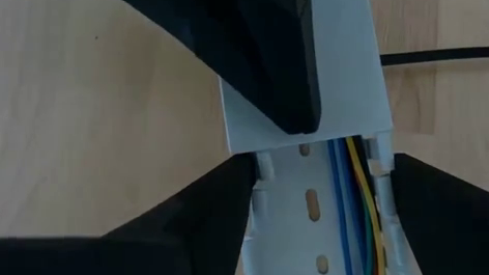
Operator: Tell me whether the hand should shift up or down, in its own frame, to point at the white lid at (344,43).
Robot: It's up.
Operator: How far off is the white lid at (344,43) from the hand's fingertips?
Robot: That's about 4.0 cm.
